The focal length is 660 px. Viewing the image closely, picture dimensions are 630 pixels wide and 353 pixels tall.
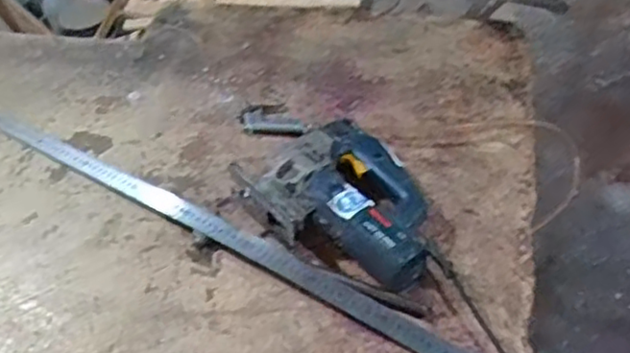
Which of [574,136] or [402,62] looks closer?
[402,62]

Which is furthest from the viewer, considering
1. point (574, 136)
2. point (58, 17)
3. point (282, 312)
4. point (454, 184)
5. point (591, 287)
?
point (58, 17)

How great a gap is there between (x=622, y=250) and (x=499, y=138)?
2.817ft

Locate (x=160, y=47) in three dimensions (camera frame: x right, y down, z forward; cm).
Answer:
(-26.2, -22.0, 113.1)

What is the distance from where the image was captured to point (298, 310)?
79.4 centimetres

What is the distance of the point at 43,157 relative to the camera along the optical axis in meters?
0.97

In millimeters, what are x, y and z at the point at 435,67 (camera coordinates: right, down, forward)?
(195, -176, 1073)

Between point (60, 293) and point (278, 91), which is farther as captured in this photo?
point (278, 91)

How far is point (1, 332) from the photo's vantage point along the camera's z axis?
2.616 feet

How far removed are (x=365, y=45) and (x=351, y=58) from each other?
0.137 feet

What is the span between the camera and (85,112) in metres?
1.03

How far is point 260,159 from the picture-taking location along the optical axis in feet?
3.17

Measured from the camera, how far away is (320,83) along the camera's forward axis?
3.440ft

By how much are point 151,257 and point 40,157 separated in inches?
10.30

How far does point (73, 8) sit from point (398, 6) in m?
1.17

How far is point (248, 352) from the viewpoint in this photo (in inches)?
30.10

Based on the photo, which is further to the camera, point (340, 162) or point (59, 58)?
point (59, 58)

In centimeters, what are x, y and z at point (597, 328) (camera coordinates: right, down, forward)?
(64.4, 34.7, 151.2)

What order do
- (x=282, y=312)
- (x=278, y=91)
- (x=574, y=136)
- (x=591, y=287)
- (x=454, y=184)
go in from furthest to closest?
(x=574, y=136), (x=591, y=287), (x=278, y=91), (x=454, y=184), (x=282, y=312)

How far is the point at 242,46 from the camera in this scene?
112.2 centimetres

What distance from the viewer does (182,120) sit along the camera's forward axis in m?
1.02

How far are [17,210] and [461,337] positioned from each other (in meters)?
0.61

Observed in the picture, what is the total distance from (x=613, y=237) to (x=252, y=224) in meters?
1.14
